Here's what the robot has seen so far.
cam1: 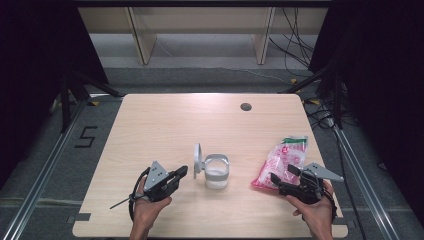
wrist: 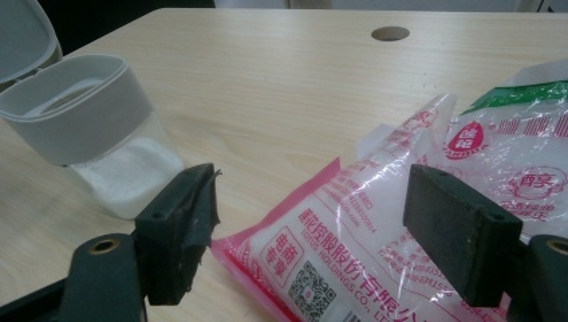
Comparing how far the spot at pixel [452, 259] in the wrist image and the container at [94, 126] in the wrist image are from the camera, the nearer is the spot at pixel [452, 259] in the wrist image.
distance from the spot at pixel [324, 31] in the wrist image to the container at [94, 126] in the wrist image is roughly 36 cm
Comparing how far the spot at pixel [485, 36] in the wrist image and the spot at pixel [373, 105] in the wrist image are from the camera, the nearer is the spot at pixel [373, 105] in the wrist image.
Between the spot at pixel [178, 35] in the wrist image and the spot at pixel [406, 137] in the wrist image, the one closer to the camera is the spot at pixel [406, 137] in the wrist image.
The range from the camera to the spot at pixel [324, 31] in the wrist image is 43 cm.
